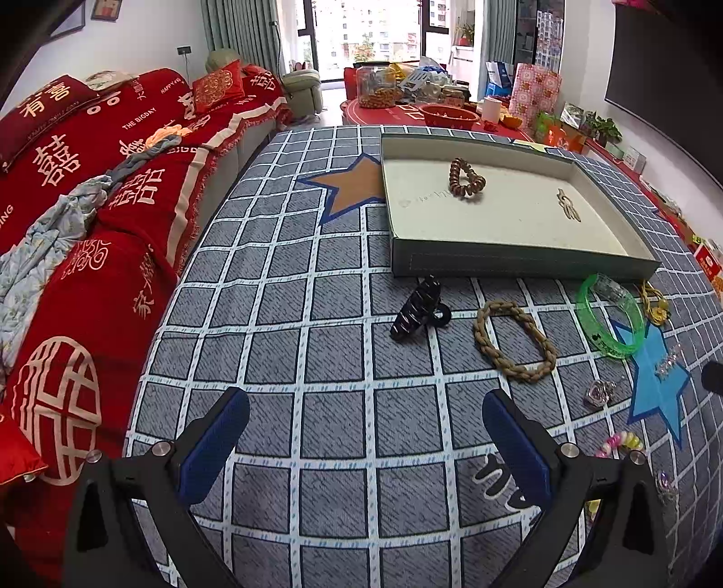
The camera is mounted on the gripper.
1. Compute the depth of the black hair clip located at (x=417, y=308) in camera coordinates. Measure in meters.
0.156
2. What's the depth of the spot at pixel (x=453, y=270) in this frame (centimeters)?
18.5
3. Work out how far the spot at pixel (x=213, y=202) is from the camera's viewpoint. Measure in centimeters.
96.1
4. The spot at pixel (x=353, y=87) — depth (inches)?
48.7
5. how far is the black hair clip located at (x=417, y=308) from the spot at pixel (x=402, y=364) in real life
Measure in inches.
1.3
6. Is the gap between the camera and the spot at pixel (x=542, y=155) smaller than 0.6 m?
yes
